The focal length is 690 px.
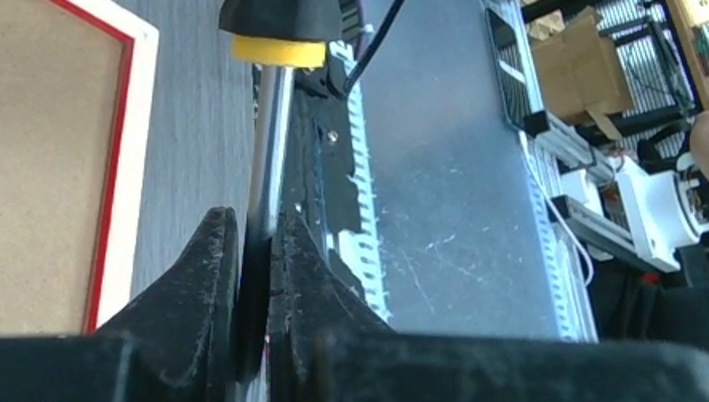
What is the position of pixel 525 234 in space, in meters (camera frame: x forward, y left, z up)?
(0.779, -0.180, -0.034)

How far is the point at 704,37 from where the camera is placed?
2.709 metres

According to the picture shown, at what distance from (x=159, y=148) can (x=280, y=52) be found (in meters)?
0.282

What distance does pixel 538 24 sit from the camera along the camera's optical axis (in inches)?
114.62

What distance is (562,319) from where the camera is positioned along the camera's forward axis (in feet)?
2.605

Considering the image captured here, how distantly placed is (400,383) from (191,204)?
36.4cm

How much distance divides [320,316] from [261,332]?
0.032 metres

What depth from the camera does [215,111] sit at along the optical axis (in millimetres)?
424

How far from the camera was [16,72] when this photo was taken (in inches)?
11.82

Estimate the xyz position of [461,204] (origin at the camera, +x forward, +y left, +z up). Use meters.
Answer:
(0.669, -0.097, -0.002)

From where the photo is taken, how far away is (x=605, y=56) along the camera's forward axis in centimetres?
261.0

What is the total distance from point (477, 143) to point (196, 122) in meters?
0.405

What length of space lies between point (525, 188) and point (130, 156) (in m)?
0.572

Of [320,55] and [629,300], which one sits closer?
[320,55]

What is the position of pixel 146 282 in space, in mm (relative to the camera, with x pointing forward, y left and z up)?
(347, 106, -42)

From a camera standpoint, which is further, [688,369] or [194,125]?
[194,125]

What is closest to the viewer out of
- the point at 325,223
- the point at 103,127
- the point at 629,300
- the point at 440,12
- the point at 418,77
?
the point at 103,127

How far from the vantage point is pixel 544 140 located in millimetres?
898

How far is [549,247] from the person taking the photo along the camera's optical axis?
82.9 centimetres

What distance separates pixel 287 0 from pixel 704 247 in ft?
3.797

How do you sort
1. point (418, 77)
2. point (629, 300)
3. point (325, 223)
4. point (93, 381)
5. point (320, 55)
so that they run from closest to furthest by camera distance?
point (93, 381) → point (320, 55) → point (325, 223) → point (418, 77) → point (629, 300)

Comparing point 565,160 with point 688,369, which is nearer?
point 688,369

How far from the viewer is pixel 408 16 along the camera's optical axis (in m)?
0.696
